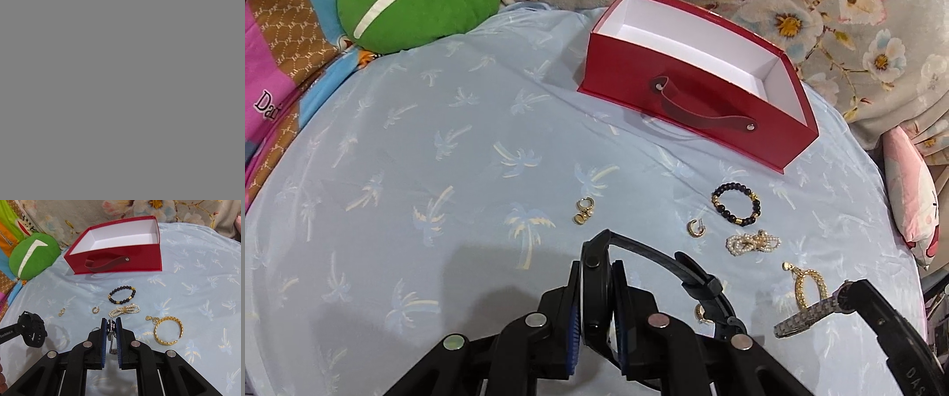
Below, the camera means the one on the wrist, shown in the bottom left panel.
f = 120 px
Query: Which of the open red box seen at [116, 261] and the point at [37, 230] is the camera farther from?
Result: My answer is the point at [37, 230].
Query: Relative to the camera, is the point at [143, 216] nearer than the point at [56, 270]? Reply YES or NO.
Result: YES
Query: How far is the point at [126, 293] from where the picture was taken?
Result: 295 millimetres from the camera.
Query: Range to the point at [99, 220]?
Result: The depth is 506 millimetres.
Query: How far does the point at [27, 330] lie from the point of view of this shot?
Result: It's roughly 145 millimetres from the lens.
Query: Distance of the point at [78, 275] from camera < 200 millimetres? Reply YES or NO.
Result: NO
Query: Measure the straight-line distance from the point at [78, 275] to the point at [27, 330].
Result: roughly 304 millimetres
